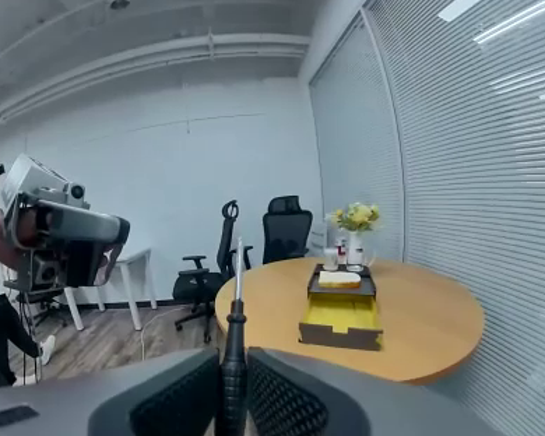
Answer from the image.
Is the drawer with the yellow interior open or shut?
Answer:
The drawer is open.
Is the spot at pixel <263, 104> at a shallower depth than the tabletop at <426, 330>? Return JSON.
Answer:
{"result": false}
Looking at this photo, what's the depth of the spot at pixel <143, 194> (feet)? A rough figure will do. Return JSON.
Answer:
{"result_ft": 7}
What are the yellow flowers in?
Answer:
The yellow flowers are in a white vase.
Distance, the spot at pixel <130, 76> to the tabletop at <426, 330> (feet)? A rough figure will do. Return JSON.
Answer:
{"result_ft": 11}
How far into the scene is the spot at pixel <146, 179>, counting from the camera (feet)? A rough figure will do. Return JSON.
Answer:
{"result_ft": 7}
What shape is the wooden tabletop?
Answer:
The wooden tabletop is rounded.
